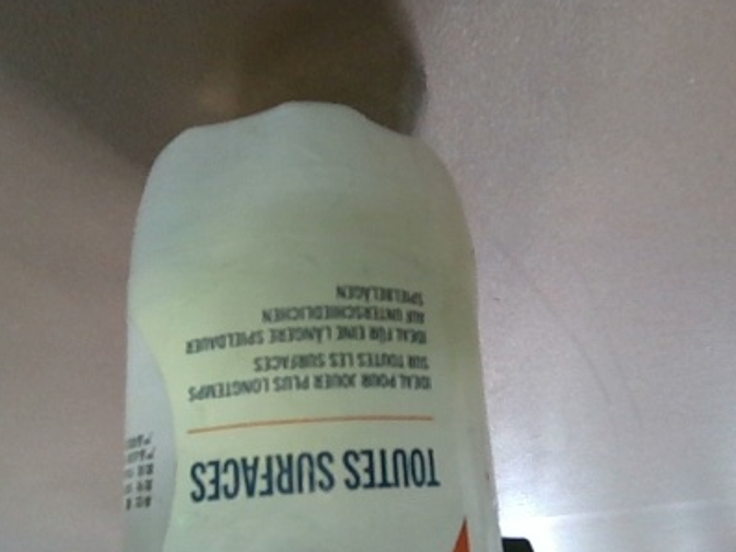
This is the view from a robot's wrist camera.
Q: Which has the larger distance to the camera, the surface at [214, 512] or the surface at [12, 384]? Tell me briefly.
A: Farther: the surface at [12, 384]
Q: Tell me the distance between the surface at [486, 499] and the can at pixel [303, 475]. Answer in cm. Tell me briefly.
A: 4 centimeters or so.
Q: Next: depth of the surface at [0, 245] minus depth of the surface at [486, 499]. Answer in cm. Tell me briefly.
A: Roughly 8 centimeters farther from the camera.
Q: Estimate, in the real 3D scene, the distance from the surface at [245, 345] to the surface at [0, 245]. Answer in cm. Tell me briefly.
A: Somewhere around 12 centimeters.
